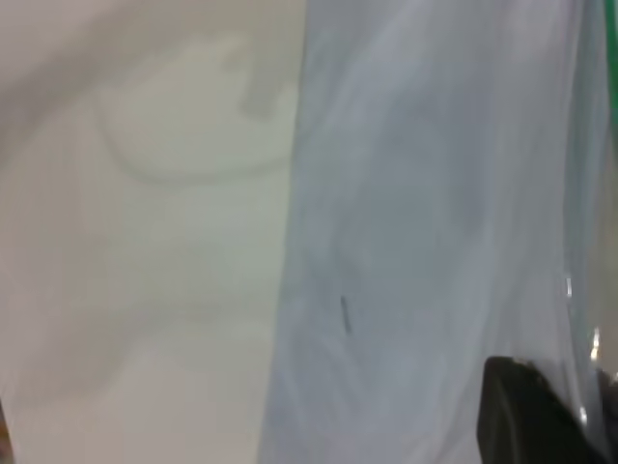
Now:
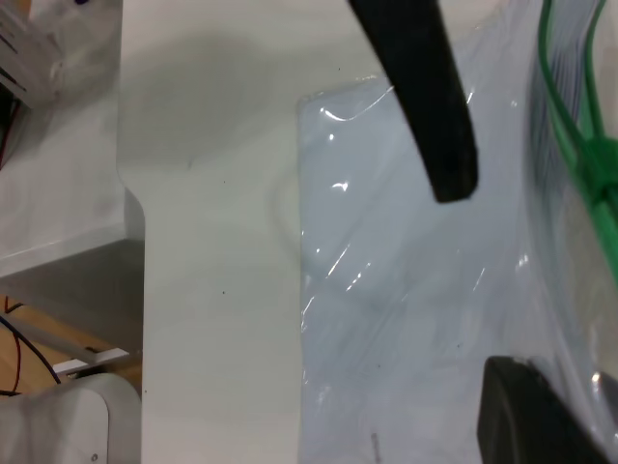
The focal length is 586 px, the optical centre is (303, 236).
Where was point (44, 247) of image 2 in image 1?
out of view
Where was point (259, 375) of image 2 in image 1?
[99, 343]
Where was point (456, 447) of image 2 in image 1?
[257, 321]
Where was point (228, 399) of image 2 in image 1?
[81, 375]
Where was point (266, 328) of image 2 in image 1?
[94, 302]
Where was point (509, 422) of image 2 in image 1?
on the gripper
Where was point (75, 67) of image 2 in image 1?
out of view
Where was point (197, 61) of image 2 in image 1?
out of view
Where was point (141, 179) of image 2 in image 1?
out of view
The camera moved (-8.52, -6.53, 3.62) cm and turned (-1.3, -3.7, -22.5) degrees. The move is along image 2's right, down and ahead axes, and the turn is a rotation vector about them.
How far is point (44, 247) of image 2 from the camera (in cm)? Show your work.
Match in image 1: out of view, so can't triangulate
Depth ≈ 99.7 cm
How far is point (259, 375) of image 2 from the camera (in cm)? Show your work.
Match in image 1: (99, 343)
Lens distortion: small
Corrected for the turn = (99, 343) rotated by (1.3, 3.7, 22.5) degrees = (118, 251)
Parallax in x = 118 - 259 = -141 px
Pixels from centre = 118 - 303 = -185 px
Depth = (focal length * move right - pixels from centre * move ahead) / parallax = (586 * (-8.52) - (-185) * 3.62) / (-141) = (-4992.72 - (-669.7)) / (-141) = -4323.02 / (-141) = 30.7 cm
